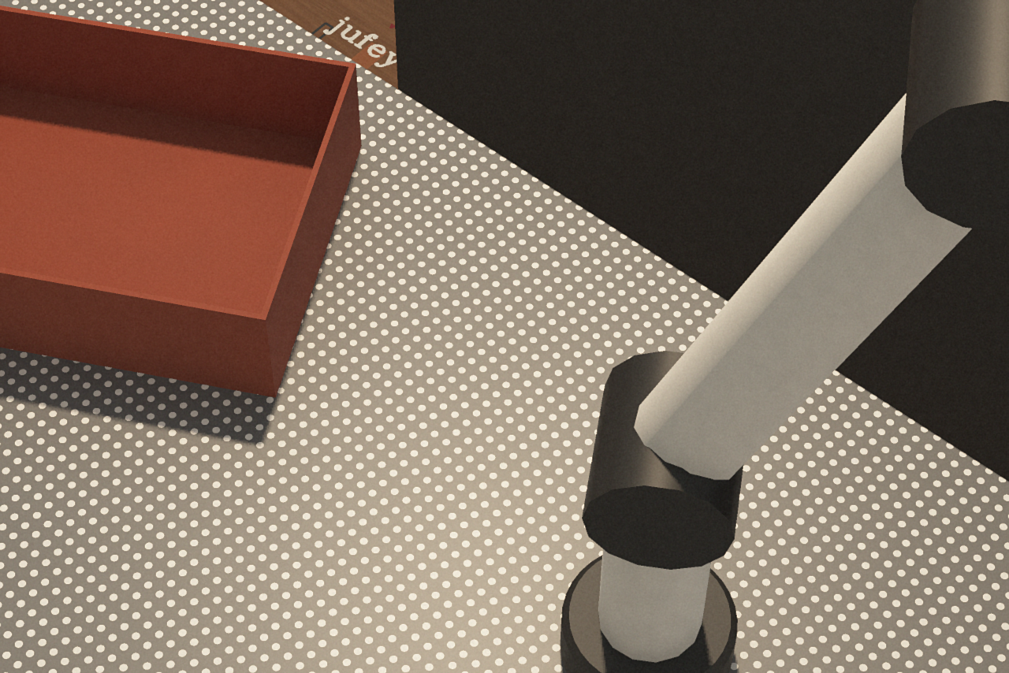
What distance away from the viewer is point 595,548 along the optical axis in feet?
4.15

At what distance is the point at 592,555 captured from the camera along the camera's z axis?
1.26 m

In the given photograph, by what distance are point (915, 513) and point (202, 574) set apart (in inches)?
15.96

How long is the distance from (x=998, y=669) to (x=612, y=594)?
0.23 meters

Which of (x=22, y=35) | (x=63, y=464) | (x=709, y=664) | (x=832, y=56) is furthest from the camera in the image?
(x=832, y=56)

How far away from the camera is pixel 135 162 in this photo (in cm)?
143.1

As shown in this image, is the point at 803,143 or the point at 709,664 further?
the point at 803,143

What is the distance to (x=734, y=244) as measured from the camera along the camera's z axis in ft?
6.49

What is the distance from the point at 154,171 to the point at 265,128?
7.7cm

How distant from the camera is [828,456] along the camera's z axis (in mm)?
1303

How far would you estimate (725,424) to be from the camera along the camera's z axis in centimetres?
100.0

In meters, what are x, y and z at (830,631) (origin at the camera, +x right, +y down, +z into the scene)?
(0.179, 0.162, 1.234)

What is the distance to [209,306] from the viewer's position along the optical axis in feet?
4.17

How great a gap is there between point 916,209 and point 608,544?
0.28m

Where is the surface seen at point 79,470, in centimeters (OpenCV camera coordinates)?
(-24.5, 7.8, 129.4)

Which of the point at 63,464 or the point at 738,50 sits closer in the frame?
the point at 63,464

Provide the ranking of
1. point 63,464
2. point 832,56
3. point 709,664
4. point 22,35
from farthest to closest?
point 832,56 → point 22,35 → point 63,464 → point 709,664

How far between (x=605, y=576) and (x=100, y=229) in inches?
17.16

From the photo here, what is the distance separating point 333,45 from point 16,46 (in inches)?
53.00

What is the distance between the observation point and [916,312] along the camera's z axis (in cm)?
186.4

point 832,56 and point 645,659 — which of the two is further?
point 832,56

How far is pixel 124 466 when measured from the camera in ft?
4.25

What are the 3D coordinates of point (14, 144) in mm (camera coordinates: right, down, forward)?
(-315, -123, 1440)
